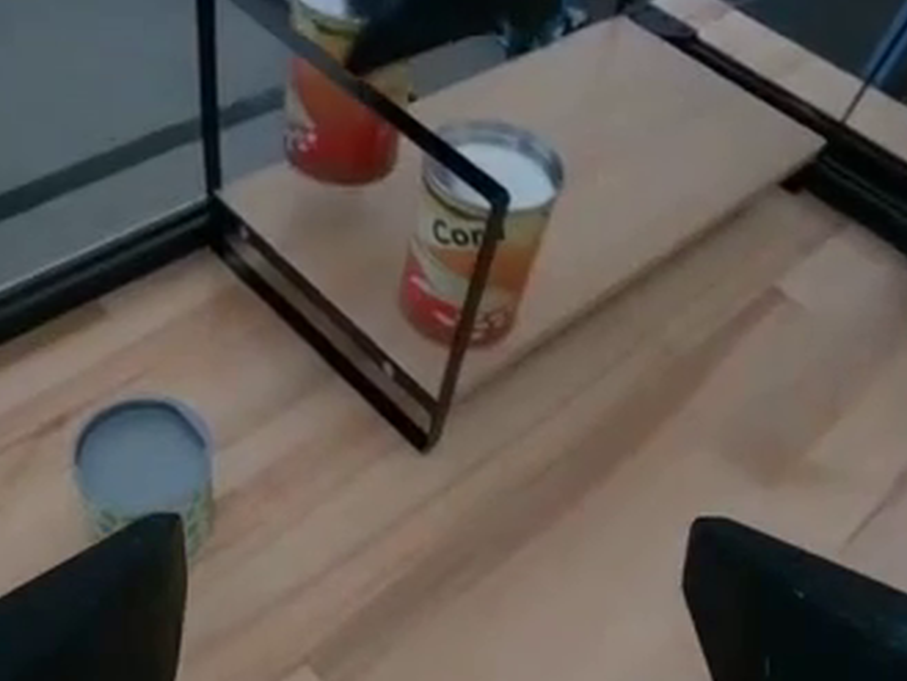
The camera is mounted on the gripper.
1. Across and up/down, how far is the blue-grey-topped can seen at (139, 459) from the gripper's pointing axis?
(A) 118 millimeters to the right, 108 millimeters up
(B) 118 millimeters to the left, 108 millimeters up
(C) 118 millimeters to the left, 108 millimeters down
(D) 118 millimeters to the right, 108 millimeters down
C
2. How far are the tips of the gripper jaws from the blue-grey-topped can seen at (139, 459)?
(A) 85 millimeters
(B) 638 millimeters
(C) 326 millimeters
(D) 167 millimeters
C
